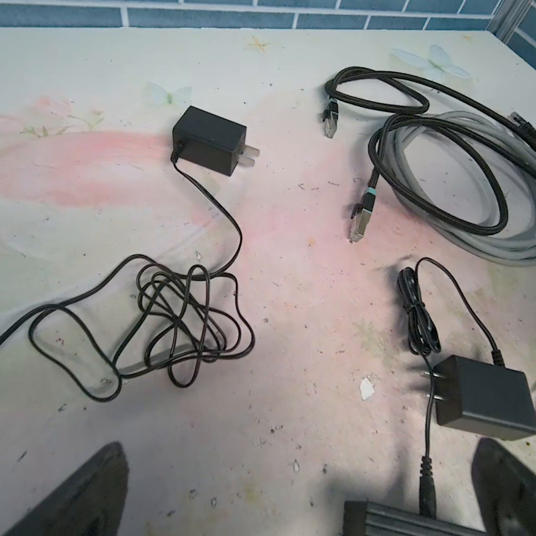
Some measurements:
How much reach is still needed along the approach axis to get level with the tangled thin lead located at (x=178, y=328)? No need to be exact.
~11 centimetres
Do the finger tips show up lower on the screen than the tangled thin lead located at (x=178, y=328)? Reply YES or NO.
YES
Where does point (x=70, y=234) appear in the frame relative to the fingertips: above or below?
above
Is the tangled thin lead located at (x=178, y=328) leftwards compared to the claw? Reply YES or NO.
YES
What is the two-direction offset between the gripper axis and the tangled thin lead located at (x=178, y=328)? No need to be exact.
left 7 centimetres, then down 4 centimetres
